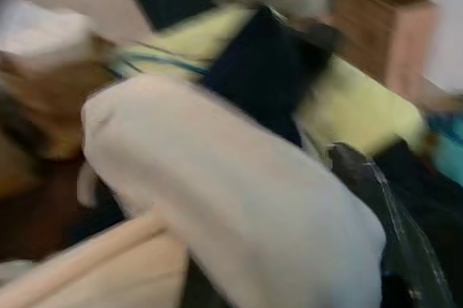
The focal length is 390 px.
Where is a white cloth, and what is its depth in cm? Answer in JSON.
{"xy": [282, 238], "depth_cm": 6.8}
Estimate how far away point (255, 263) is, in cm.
6.7
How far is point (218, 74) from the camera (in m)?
0.29
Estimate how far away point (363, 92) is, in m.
0.46
